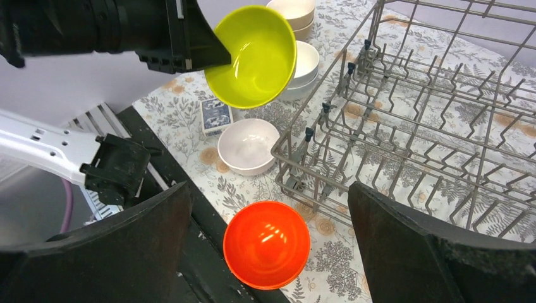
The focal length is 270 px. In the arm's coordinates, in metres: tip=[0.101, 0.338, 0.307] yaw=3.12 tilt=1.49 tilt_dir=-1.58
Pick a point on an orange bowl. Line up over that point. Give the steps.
Orange bowl: at (267, 242)
Spot straight below the gripper: (292, 274)
Gap right in the image ≈ -0.035 m
Gap up in the image ≈ 0.047 m
Image right, in the arm's axes = (cos(yaw), sin(yaw)) = (cos(3.12), sin(3.12)) = (-1.000, 0.022)
Image up, in the arm's axes = (-sin(yaw), cos(yaw)) = (-0.022, -1.000)
Move = gap right × image right + gap up × image up = -0.035 × (-1.000, 0.022) + 0.047 × (-0.022, -1.000) = (0.034, -0.048) m
Goal = tip + move = (0.101, 0.338) + (0.034, -0.048) = (0.135, 0.290) m
Distance to move = √(0.034² + (-0.048)²) = 0.059 m
Already lined up (within 0.02 m)? 0.059 ≥ 0.02, so no
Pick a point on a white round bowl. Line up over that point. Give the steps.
White round bowl: at (292, 94)
Spot straight below the gripper: (292, 274)
Gap right in the image ≈ 0.014 m
Gap up in the image ≈ 0.350 m
Image right, in the arm's axes = (cos(yaw), sin(yaw)) = (cos(3.12), sin(3.12)) = (-1.000, 0.022)
Image up, in the arm's axes = (-sin(yaw), cos(yaw)) = (-0.022, -1.000)
Move = gap right × image right + gap up × image up = 0.014 × (-1.000, 0.022) + 0.350 × (-0.022, -1.000) = (-0.022, -0.350) m
Goal = tip + move = (0.101, 0.338) + (-0.022, -0.350) = (0.079, -0.012) m
Distance to move = √((-0.022)² + (-0.350)²) = 0.351 m
Already lined up (within 0.02 m)? 0.351 ≥ 0.02, so no
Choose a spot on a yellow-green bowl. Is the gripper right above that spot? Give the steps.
Yellow-green bowl: at (248, 82)
Spot straight below the gripper: (292, 274)
Gap right in the image ≈ -0.039 m
Gap up in the image ≈ 0.203 m
Image right, in the arm's axes = (cos(yaw), sin(yaw)) = (cos(3.12), sin(3.12)) = (-1.000, 0.022)
Image up, in the arm's axes = (-sin(yaw), cos(yaw)) = (-0.022, -1.000)
Move = gap right × image right + gap up × image up = -0.039 × (-1.000, 0.022) + 0.203 × (-0.022, -1.000) = (0.035, -0.204) m
Goal = tip + move = (0.101, 0.338) + (0.035, -0.204) = (0.136, 0.134) m
Distance to move = √(0.035² + (-0.204)²) = 0.207 m
Lined up (within 0.02 m)? 0.207 ≥ 0.02, so no
